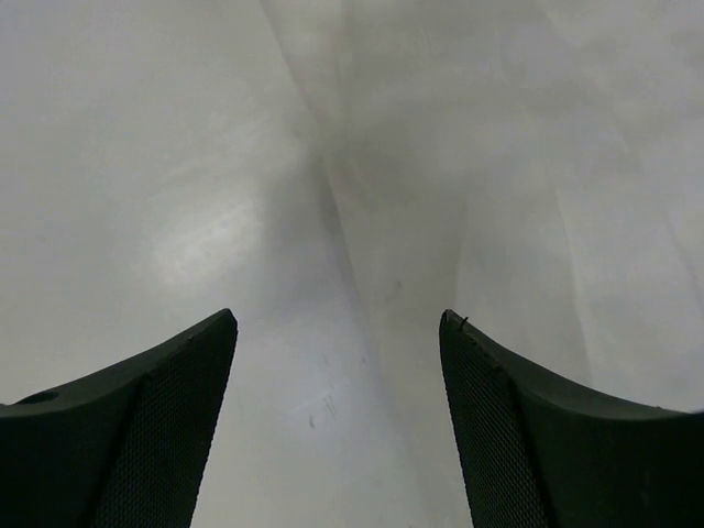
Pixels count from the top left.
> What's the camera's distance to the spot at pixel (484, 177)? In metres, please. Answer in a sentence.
The spot at pixel (484, 177) has a depth from the camera of 0.219 m.
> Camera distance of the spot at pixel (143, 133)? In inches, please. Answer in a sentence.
Looking through the camera, the spot at pixel (143, 133) is about 8.2 in away.
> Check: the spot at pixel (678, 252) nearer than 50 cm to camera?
yes
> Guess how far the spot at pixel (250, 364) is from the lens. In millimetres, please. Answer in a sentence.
Along the camera's viewing axis, the spot at pixel (250, 364) is 240 mm out.
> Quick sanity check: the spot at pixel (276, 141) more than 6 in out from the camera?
yes
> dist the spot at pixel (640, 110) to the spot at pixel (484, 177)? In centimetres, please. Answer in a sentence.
A straight line from the spot at pixel (640, 110) to the spot at pixel (484, 177) would be 8.4 cm long.
